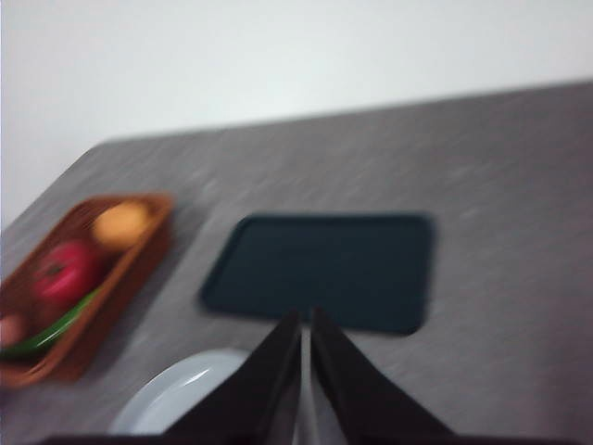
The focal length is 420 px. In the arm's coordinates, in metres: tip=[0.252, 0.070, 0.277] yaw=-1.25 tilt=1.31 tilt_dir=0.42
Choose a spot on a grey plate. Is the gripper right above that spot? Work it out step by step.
Grey plate: pixel (176, 399)
Going straight down, the gripper lands: below the image
Offset right in the image ~ -0.216 m
Offset up in the image ~ 0.140 m
Image right, in the arm's axes = (cos(yaw), sin(yaw)) = (cos(-1.25), sin(-1.25)) = (0.315, -0.949)
Image up, in the arm's axes = (-sin(yaw), cos(yaw)) = (0.949, 0.315)
Move = offset right * image right + offset up * image up = -0.216 * (0.315, -0.949) + 0.140 * (0.949, 0.315) = (0.065, 0.249) m
Goal = tip + move = (0.252, 0.070) + (0.065, 0.249) = (0.317, 0.319) m
Distance to move = sqrt(0.065**2 + 0.249**2) = 0.257 m
Lined up (within 0.02 m)? 0.257 >= 0.02, so no
